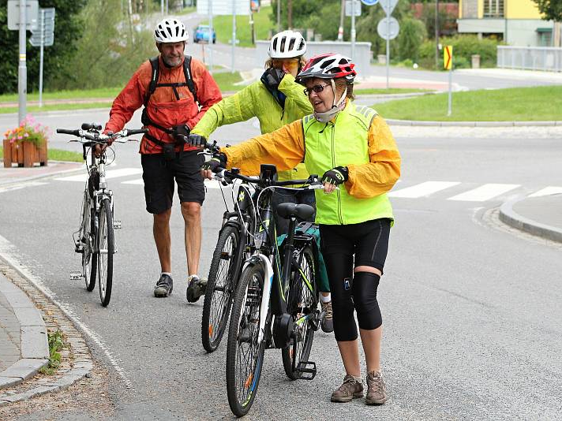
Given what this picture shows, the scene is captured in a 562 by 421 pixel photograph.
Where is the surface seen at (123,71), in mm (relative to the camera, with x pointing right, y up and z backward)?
(-7225, 6392, -52463)

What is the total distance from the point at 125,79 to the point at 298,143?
47645 mm

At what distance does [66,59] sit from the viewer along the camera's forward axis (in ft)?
162

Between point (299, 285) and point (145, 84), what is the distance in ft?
9.56

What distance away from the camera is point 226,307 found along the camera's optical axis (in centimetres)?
675

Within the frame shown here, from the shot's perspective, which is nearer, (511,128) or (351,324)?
(351,324)

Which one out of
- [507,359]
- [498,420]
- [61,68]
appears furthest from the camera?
[61,68]

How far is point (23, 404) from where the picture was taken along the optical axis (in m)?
5.90

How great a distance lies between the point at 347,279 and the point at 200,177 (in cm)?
297

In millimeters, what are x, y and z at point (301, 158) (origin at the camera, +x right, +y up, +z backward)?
(113, 278, -6156)

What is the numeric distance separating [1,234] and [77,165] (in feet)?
24.7

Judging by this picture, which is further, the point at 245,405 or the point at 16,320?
the point at 16,320

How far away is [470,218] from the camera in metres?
14.1

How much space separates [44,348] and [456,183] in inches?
467

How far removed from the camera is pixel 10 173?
18140 millimetres

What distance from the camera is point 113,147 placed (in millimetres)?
23747

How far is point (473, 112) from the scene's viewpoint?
30.9 metres

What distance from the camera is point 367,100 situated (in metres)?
38.0

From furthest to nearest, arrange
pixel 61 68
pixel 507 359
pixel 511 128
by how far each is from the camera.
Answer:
pixel 61 68 → pixel 511 128 → pixel 507 359

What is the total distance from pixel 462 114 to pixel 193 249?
72.9 ft

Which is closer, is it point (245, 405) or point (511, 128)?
point (245, 405)

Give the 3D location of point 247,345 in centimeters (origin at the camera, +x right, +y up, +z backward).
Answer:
(-17, -68, -570)

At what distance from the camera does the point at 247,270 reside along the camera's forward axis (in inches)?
223
